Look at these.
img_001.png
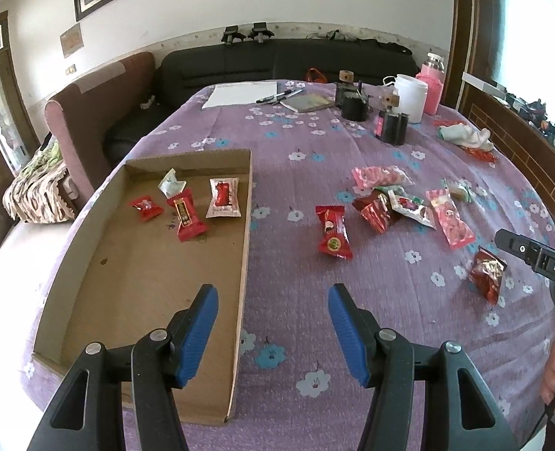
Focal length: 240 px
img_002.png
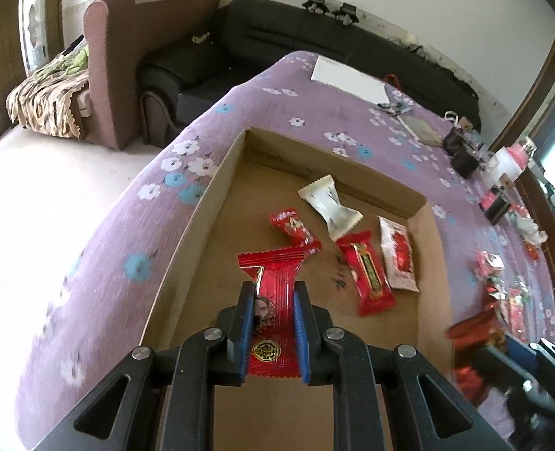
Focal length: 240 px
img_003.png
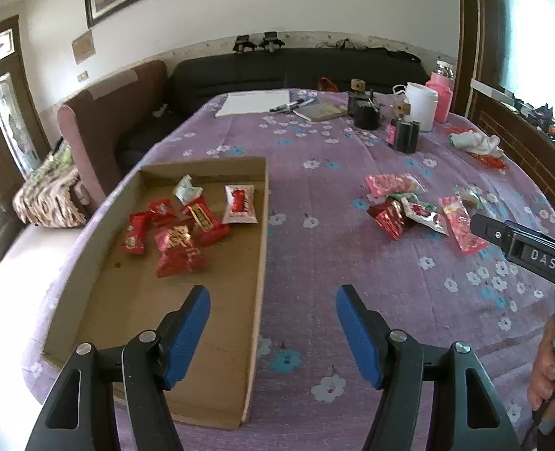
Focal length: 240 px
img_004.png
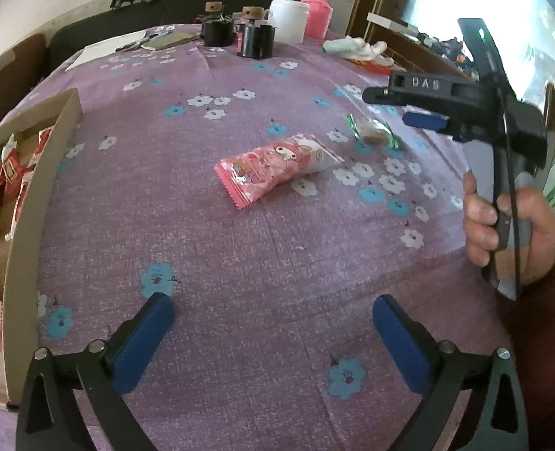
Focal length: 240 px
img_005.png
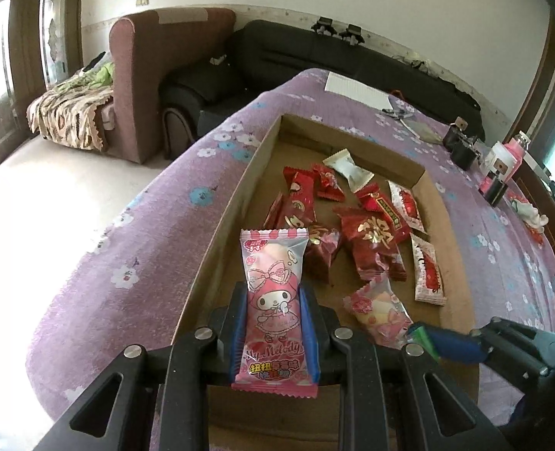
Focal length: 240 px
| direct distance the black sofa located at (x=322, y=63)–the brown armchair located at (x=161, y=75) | 94.3 cm |
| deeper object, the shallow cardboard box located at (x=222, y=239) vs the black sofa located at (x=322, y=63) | the black sofa |
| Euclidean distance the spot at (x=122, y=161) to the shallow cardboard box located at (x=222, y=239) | 147.5 cm |
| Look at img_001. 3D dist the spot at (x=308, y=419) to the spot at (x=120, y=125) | 154.7 cm |
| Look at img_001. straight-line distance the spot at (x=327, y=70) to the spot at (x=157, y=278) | 151.1 cm |
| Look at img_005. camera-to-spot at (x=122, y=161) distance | 121.5 cm |
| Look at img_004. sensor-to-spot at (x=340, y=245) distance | 14.4 cm |
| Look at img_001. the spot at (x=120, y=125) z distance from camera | 109.5 cm |
